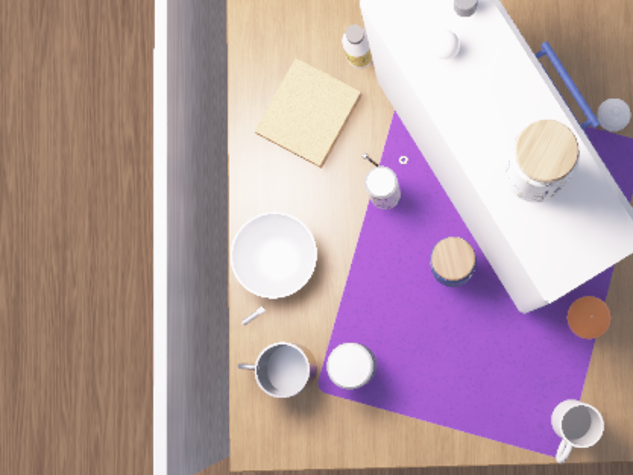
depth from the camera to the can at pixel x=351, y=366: 1.57 meters
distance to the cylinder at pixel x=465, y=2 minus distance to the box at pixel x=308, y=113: -0.43 meters
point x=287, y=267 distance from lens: 1.71 meters
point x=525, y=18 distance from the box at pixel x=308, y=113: 0.42 meters
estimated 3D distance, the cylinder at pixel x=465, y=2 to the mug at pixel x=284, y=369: 0.72 meters
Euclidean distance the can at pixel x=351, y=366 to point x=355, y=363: 0.01 meters
